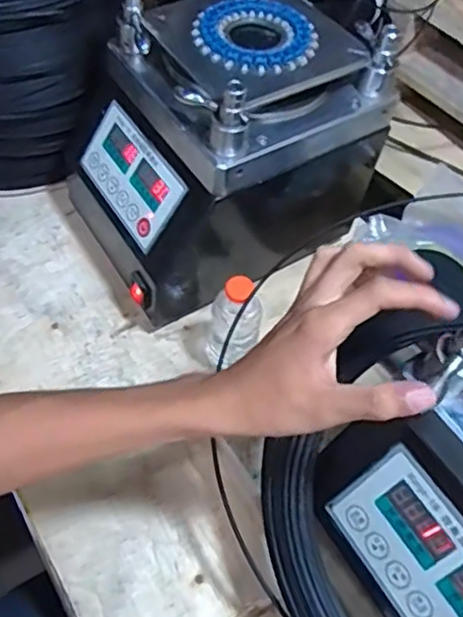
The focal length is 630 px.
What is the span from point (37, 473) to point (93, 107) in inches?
18.72

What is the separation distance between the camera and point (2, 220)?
30.94 inches

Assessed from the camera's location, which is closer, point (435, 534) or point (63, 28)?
point (435, 534)

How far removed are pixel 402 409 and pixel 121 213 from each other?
38.4 cm

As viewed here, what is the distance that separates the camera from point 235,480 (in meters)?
0.605

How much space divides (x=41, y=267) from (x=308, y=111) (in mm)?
372

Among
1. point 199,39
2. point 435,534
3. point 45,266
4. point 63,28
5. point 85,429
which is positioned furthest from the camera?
point 45,266

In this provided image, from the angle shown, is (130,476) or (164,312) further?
(164,312)

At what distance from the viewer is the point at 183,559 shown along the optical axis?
586mm

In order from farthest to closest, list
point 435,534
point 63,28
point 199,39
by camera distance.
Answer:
point 63,28 → point 199,39 → point 435,534

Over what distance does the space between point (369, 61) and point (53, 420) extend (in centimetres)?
43.2

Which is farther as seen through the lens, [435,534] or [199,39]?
[199,39]

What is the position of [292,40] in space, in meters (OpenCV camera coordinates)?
(0.057, -0.255, 0.584)

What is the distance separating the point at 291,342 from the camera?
1.330 feet

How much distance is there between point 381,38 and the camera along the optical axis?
1.884 ft

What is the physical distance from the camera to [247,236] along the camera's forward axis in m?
0.784

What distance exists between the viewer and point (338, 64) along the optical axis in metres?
0.586

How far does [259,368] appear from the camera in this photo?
0.415 meters

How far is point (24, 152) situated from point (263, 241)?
0.322 meters

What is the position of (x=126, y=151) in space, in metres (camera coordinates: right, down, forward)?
(-0.112, -0.168, 0.652)

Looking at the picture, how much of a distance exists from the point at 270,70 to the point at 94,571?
0.476 meters

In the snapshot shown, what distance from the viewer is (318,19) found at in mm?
639

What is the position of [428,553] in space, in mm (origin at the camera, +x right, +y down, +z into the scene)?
(133, 166, 464)
